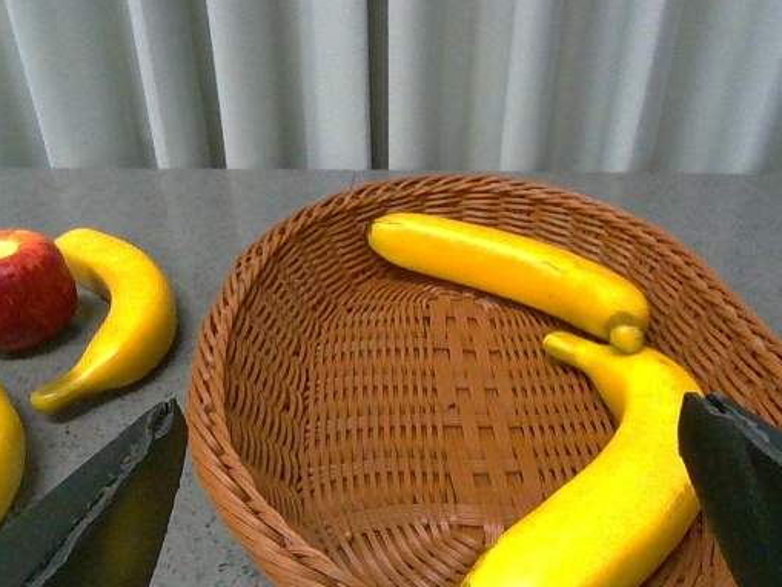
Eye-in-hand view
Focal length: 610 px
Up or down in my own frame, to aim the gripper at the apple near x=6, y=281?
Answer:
down
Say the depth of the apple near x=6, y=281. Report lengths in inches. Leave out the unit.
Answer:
13.6
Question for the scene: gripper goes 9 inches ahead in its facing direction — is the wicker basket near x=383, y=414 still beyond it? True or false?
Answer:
false
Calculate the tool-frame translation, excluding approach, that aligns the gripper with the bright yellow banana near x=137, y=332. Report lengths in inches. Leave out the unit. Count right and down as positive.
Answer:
[-5.4, 5.2]
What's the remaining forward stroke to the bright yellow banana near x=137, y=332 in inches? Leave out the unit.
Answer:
8.1
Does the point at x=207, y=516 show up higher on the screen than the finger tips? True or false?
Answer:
false
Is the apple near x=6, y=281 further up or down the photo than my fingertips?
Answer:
up
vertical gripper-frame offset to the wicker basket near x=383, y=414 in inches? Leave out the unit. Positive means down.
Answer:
5.8
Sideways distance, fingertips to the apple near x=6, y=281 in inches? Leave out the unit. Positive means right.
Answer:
-8.3
